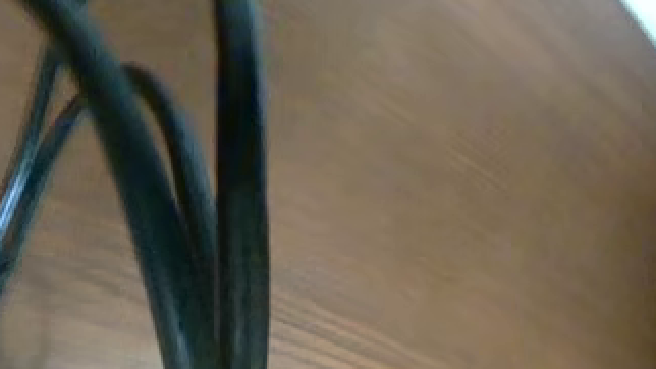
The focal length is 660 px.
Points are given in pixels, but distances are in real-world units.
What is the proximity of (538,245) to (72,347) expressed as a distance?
0.404 meters

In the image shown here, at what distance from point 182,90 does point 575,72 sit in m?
0.382

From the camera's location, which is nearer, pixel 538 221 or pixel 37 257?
pixel 37 257

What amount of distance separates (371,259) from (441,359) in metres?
0.114

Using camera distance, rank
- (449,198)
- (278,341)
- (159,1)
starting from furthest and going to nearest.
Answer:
(449,198) > (278,341) > (159,1)

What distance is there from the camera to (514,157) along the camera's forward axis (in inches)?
21.31

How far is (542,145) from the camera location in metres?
0.567

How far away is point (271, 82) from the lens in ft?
1.232

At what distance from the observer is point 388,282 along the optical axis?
0.451m

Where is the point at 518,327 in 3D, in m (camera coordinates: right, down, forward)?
(0.157, 0.120, 0.565)

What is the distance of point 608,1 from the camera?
0.621 metres

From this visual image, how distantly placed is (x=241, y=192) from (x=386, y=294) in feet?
1.258

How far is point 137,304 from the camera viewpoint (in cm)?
32.5

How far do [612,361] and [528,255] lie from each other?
206mm

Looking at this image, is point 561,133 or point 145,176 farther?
point 561,133

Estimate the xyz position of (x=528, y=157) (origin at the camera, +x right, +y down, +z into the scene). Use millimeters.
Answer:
(159, -20, 555)

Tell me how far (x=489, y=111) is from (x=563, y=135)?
0.108 m

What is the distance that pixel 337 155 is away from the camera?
1.351 feet

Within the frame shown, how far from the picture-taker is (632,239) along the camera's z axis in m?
0.693

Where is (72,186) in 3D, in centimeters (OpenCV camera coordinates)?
(-12.0, 0.1, 29.9)

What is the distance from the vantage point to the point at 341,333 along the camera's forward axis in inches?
16.71

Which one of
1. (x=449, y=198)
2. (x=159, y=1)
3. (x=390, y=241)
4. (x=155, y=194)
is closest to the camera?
(x=155, y=194)

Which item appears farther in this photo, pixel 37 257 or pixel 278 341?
pixel 278 341
